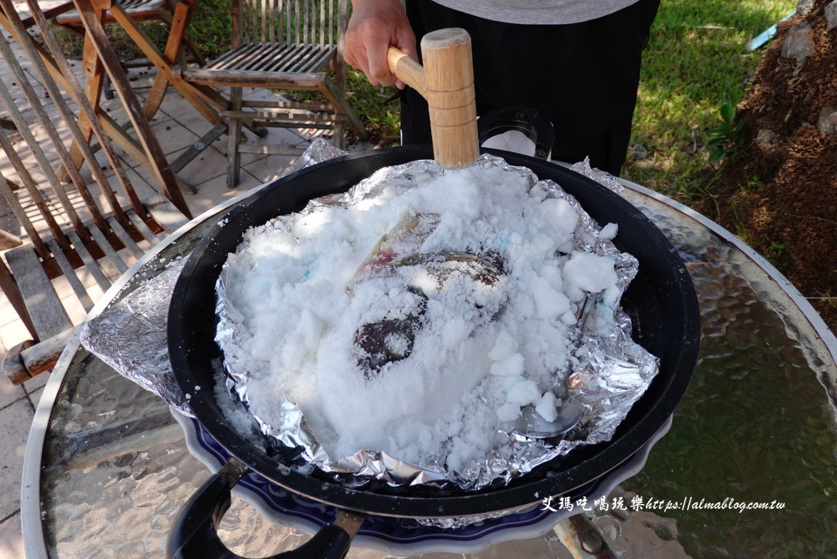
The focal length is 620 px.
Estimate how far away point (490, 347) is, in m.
0.437
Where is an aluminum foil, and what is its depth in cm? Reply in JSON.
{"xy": [520, 453], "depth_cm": 40.3}
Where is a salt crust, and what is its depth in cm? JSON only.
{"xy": [451, 336], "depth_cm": 42.0}
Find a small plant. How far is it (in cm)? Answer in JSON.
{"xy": [727, 137], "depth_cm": 105.8}
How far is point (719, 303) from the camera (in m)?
0.576
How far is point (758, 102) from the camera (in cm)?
100.8
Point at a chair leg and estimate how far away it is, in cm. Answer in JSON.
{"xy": [233, 140], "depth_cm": 121.0}
